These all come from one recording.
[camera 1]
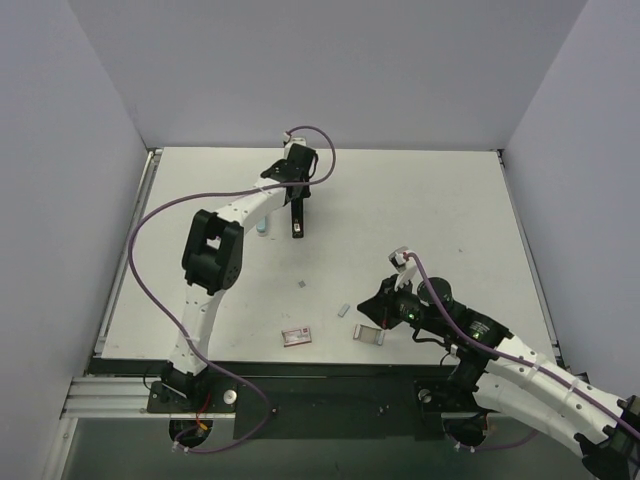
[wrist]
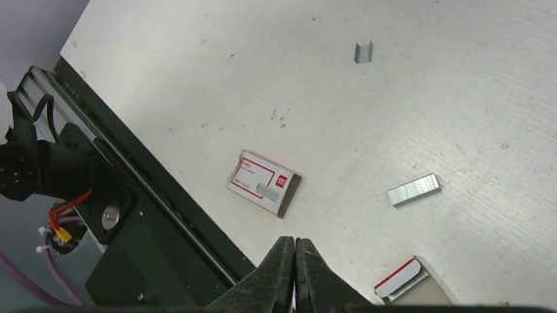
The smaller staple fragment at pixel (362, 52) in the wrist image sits 33.1 centimetres from the camera.
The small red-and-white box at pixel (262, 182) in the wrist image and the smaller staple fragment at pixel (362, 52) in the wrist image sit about 14.2 centimetres from each other.
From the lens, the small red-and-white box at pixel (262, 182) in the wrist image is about 34.0 centimetres away.
